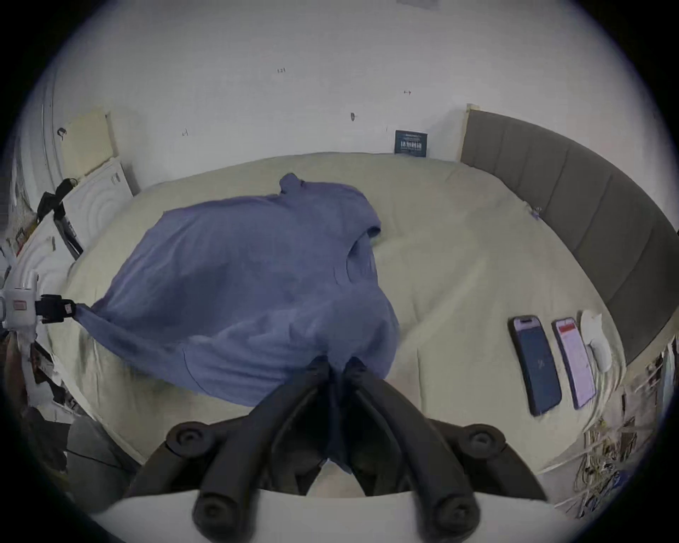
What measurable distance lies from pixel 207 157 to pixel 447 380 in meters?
1.387

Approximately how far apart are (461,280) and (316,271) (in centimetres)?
22.5

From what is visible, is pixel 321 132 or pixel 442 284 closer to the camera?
pixel 442 284

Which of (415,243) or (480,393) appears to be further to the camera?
(415,243)

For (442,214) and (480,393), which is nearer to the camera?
(480,393)

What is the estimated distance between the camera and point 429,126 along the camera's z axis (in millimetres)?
799

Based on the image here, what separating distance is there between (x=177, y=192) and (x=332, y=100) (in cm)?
84.0

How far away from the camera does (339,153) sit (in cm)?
88.7

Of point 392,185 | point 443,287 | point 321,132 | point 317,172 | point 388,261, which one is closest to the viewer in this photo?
point 443,287

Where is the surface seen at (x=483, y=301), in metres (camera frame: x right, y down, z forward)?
(0.214, 0.044, 0.247)

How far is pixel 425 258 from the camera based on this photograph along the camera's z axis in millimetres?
310

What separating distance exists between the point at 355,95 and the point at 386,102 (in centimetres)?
15.2

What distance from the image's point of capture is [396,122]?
2.652ft

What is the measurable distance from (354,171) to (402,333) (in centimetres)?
56.8

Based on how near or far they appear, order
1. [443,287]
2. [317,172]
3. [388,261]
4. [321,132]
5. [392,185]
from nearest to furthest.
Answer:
[443,287], [388,261], [392,185], [317,172], [321,132]

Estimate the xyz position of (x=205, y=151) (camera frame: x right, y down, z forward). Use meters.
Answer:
(-0.777, -0.699, 0.858)

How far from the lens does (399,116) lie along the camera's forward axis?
30.82 inches

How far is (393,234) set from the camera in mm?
353

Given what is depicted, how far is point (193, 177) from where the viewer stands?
839 millimetres

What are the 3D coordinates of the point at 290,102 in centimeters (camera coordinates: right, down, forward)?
(-23.8, -82.7, 73.5)

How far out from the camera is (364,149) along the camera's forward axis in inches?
36.00

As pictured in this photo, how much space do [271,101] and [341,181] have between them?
69.3 centimetres

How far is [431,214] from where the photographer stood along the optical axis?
0.397 metres
